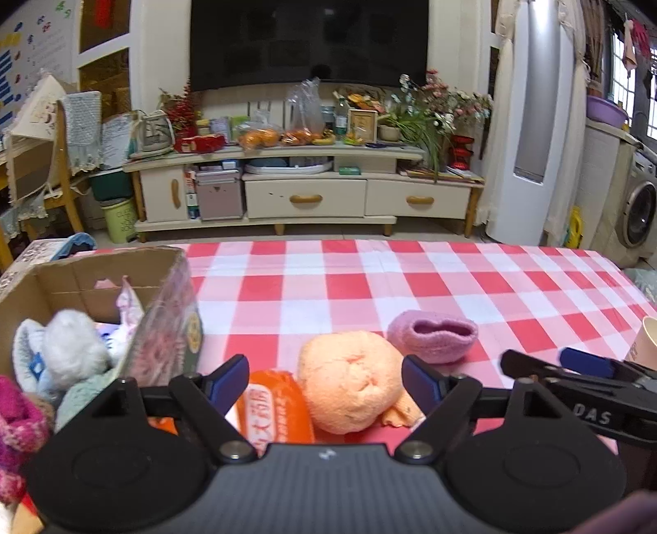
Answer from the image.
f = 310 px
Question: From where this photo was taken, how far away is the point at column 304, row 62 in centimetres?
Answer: 113.6 centimetres

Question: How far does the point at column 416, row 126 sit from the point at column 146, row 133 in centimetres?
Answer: 129.8 centimetres

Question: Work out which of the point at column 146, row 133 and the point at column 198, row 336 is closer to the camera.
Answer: The point at column 198, row 336

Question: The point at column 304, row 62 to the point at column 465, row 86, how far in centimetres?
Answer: 84.4 centimetres

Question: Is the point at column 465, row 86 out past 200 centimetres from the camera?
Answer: No

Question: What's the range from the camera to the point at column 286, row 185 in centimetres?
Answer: 123.9 centimetres

